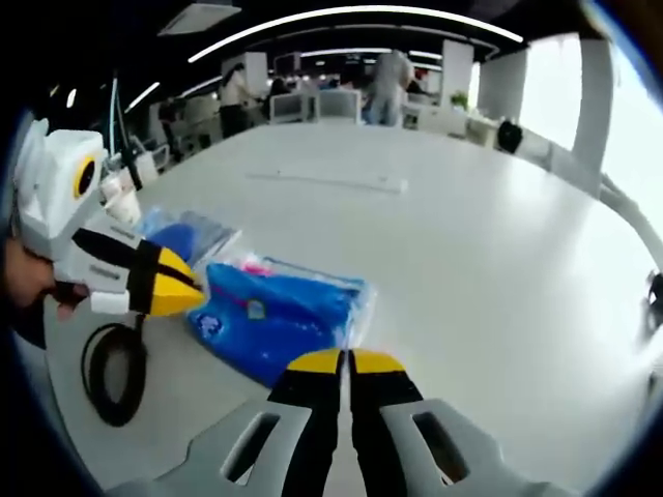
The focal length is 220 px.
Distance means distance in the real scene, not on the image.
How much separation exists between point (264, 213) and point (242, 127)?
3401mm

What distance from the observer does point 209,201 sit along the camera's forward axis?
32.5cm

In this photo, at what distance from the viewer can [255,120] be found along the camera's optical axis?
2786mm

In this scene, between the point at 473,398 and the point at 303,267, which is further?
the point at 303,267

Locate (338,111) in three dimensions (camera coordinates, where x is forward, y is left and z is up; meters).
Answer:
(1.845, 0.033, 1.386)

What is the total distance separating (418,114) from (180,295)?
3098 millimetres

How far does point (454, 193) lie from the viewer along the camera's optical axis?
1.082 ft

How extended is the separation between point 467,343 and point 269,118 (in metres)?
2.913

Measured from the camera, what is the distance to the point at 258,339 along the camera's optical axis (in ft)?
0.476

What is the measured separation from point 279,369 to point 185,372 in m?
0.085

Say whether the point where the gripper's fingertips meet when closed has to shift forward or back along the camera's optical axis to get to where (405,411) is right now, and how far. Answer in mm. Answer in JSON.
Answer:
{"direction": "back", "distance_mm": 74}

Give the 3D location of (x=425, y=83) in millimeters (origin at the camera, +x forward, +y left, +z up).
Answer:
(3753, -1964, 3970)

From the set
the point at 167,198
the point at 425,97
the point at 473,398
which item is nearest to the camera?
the point at 473,398

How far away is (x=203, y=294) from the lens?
0.153 metres

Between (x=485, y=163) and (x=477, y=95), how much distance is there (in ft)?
17.791

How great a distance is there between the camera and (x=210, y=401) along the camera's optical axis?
0.111 m

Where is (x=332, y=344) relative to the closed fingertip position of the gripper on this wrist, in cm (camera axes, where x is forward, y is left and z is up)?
(1.2, 1.8, -0.7)

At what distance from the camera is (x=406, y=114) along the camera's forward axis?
2551 mm

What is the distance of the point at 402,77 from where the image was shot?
1.798 metres

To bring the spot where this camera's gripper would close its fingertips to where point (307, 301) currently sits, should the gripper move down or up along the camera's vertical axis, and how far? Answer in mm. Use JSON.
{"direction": "up", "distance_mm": 19}

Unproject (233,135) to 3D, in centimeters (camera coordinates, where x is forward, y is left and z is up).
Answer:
(277.2, 168.3, 182.4)

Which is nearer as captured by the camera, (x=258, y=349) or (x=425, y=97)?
(x=258, y=349)

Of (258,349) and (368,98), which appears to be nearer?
(258,349)

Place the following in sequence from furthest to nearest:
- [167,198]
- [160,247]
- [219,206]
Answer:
[167,198]
[219,206]
[160,247]

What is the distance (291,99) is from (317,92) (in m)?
0.659

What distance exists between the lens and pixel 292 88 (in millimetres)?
2482

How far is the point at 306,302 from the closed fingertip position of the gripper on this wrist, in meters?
0.049
